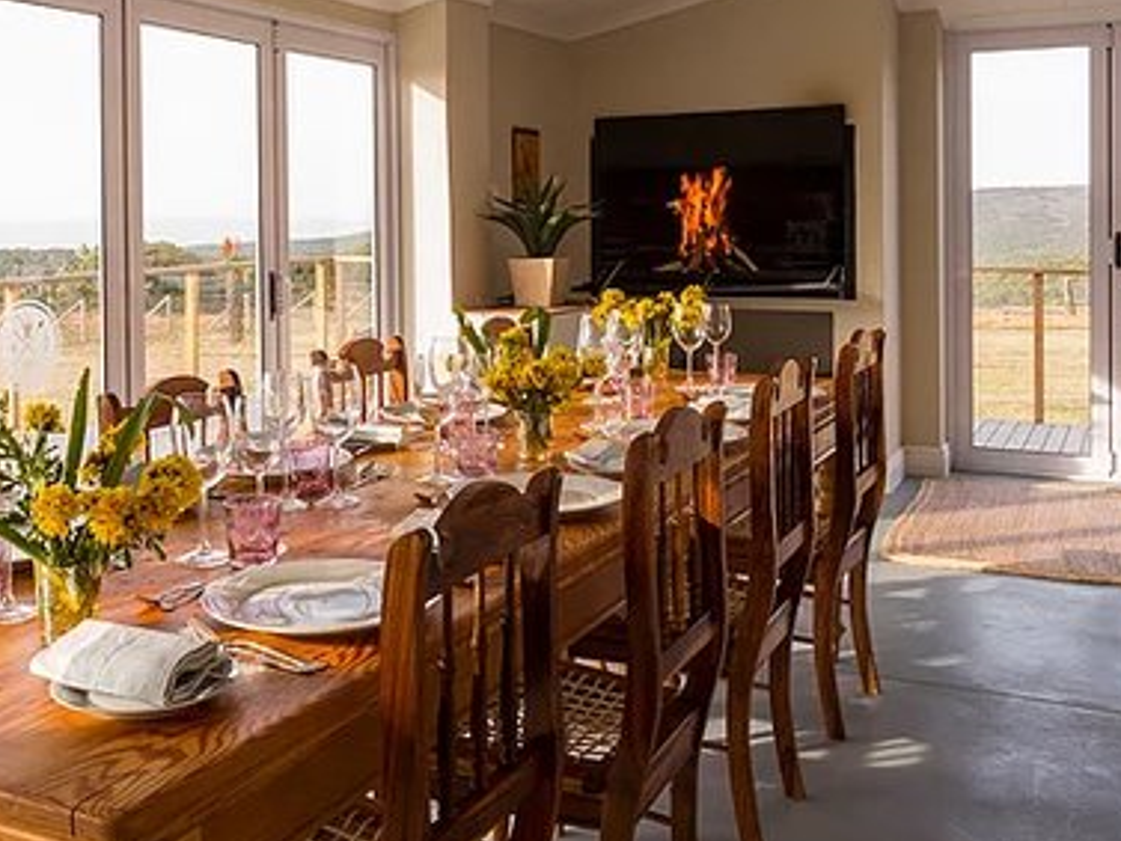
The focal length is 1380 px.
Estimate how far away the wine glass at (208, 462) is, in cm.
274.2
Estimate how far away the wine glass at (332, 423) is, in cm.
305.0
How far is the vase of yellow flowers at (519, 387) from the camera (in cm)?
310.9
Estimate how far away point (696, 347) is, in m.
4.12
